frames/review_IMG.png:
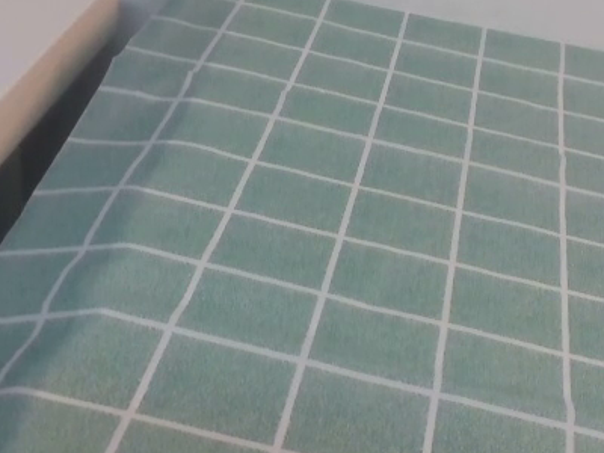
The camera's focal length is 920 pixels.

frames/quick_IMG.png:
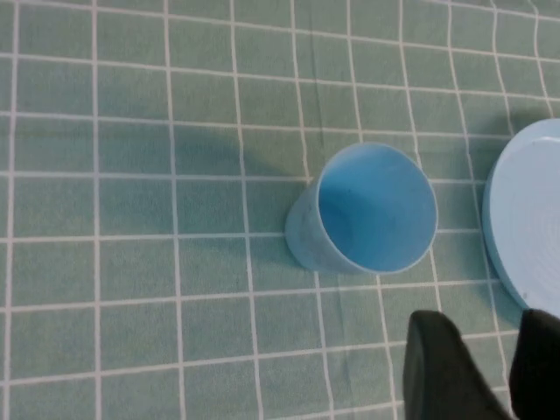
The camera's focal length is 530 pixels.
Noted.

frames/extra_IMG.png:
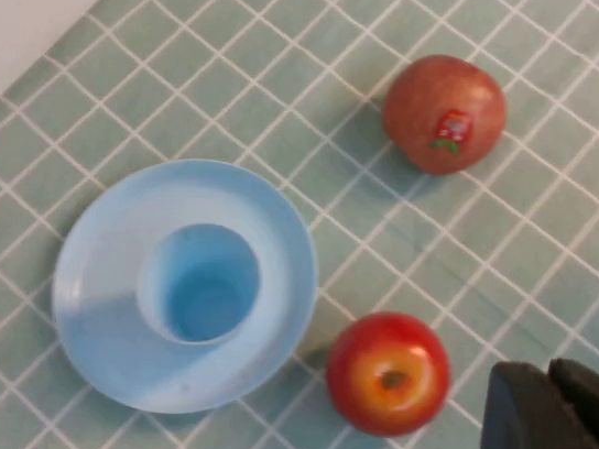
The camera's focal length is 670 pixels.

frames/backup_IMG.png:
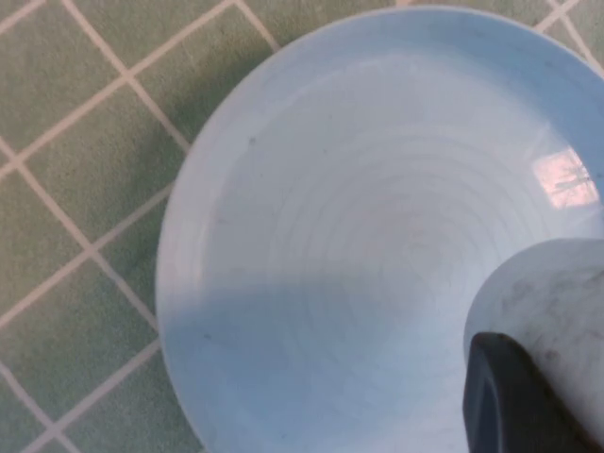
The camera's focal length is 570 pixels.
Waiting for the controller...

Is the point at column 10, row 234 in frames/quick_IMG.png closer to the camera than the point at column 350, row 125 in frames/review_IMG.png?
Yes
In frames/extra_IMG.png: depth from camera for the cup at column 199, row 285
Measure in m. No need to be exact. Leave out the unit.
0.47
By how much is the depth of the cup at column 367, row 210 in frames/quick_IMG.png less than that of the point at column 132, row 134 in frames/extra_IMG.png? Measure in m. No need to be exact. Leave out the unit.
0.14
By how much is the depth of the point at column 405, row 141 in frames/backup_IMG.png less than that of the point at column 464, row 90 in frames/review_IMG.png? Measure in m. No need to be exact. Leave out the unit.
0.32
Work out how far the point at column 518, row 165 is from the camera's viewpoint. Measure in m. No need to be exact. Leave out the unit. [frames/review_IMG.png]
0.48
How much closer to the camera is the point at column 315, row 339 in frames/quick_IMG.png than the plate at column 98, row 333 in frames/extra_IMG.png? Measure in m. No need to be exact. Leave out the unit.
0.09
